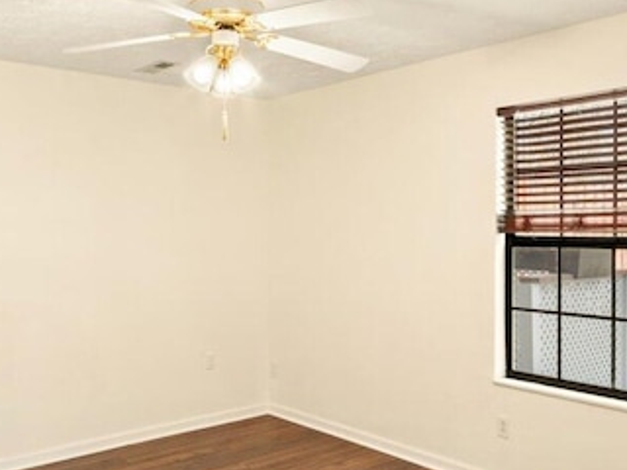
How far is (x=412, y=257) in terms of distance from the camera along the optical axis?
4.67m

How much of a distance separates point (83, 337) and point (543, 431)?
2.90 meters

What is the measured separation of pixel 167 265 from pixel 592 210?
284 cm

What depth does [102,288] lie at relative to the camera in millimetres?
4722

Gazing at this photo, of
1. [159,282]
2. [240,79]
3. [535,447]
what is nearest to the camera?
[240,79]

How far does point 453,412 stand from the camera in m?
4.43

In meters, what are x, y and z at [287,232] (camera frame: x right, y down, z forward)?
(-0.22, -0.02, 5.58)

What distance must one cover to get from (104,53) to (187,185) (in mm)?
1327

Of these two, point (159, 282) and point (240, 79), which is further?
point (159, 282)

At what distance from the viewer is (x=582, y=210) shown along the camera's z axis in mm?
3919

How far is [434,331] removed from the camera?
4552 mm

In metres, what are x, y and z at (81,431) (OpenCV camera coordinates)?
(-1.57, 1.32, 4.61)

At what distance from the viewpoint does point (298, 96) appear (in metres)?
5.43

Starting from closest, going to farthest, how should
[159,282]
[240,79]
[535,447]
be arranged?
[240,79], [535,447], [159,282]

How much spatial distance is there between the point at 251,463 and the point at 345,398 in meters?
0.93

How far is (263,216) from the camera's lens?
571 cm

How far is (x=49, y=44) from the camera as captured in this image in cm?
387

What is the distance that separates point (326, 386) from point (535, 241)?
1.97 metres

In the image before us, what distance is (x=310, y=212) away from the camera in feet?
17.7

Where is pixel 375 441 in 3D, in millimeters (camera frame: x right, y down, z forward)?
(412, 1420, 4886)

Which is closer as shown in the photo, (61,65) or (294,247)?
(61,65)

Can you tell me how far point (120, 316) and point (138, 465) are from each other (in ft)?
3.32

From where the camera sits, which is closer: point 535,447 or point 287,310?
point 535,447
